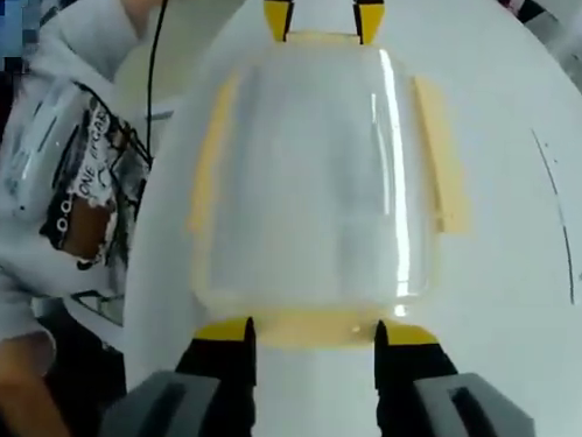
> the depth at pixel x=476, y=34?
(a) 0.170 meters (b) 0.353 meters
(b) 0.353 meters
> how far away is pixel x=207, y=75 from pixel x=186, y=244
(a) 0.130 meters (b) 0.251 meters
(b) 0.251 meters
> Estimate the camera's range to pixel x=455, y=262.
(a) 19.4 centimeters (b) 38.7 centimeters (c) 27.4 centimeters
(a) 19.4 centimeters
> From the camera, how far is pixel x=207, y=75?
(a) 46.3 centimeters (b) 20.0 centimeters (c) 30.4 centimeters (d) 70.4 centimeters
(c) 30.4 centimeters
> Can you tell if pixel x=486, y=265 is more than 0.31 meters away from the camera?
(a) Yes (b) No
(b) No
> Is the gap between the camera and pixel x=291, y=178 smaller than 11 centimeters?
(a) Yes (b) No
(b) No
